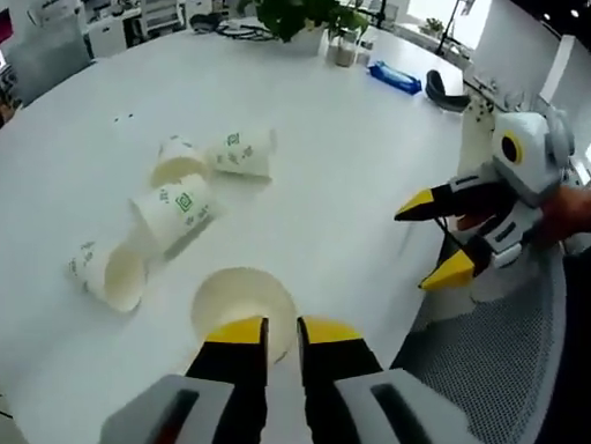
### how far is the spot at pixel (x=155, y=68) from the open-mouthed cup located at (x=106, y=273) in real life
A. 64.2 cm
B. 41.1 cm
A

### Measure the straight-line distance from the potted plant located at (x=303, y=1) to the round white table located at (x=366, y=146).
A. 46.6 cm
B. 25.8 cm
A

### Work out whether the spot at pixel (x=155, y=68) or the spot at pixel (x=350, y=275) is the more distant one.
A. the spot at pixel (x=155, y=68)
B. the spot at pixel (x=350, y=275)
A

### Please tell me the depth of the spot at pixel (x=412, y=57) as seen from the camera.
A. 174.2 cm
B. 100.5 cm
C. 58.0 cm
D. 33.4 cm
B

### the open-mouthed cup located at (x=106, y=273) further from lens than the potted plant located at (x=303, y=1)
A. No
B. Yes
A

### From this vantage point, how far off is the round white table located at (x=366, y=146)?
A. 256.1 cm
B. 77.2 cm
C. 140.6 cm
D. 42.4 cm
D

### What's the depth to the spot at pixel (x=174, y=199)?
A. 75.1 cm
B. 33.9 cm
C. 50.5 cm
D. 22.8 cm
D

